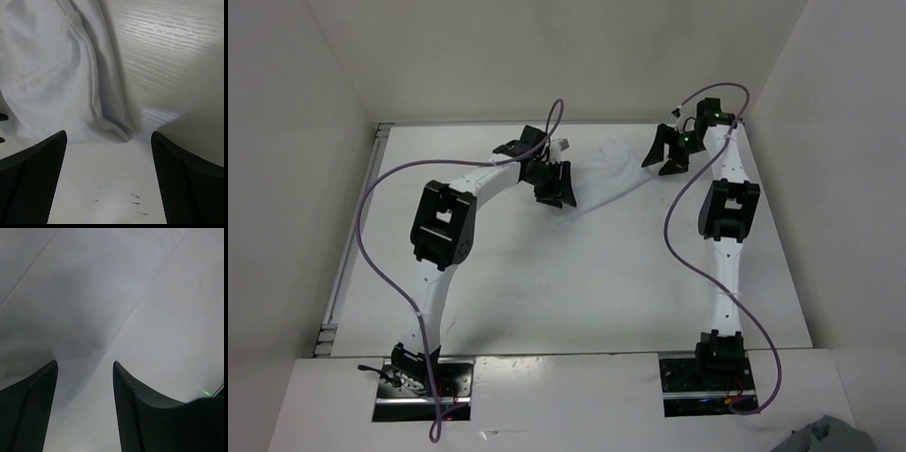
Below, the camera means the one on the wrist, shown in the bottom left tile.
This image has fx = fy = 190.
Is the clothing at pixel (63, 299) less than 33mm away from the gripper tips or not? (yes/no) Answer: No
